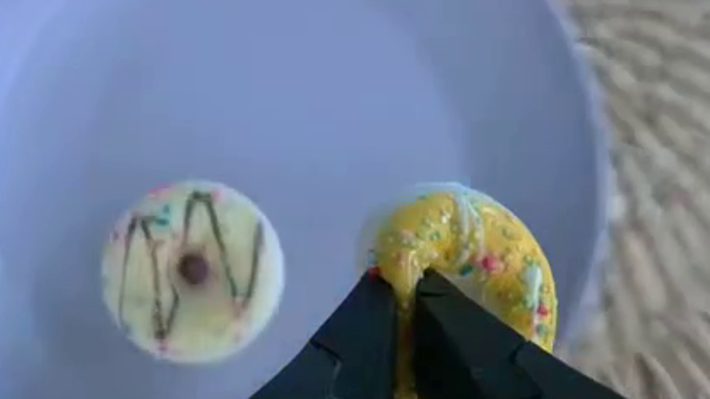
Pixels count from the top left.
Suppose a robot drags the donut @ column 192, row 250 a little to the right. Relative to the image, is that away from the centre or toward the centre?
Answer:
toward the centre
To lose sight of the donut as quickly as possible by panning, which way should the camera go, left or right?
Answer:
right
